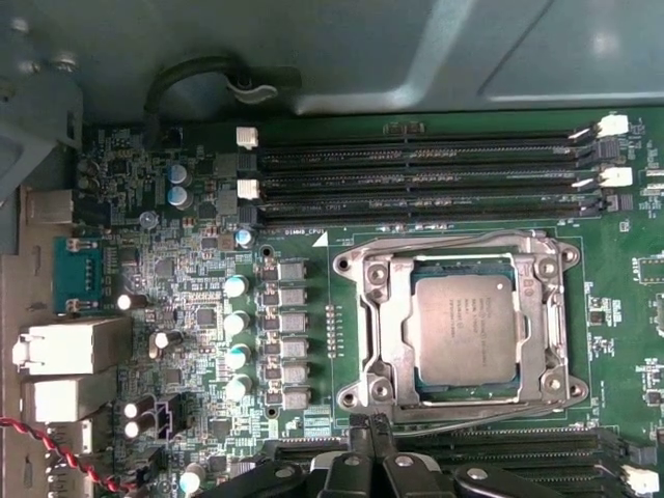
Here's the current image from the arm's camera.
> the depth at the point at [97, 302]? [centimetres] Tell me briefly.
The camera is separated from the point at [97, 302] by 17.0 centimeters.
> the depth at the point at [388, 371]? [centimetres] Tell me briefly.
The camera is separated from the point at [388, 371] by 16.7 centimeters.
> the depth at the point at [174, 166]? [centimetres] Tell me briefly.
The camera is separated from the point at [174, 166] by 16.7 centimeters.
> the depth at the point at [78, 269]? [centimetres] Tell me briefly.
The camera is separated from the point at [78, 269] by 16.6 centimeters.
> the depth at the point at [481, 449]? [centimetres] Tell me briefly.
The camera is separated from the point at [481, 449] by 16.5 centimeters.
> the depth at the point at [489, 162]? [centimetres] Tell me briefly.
The camera is separated from the point at [489, 162] by 17.1 centimeters.
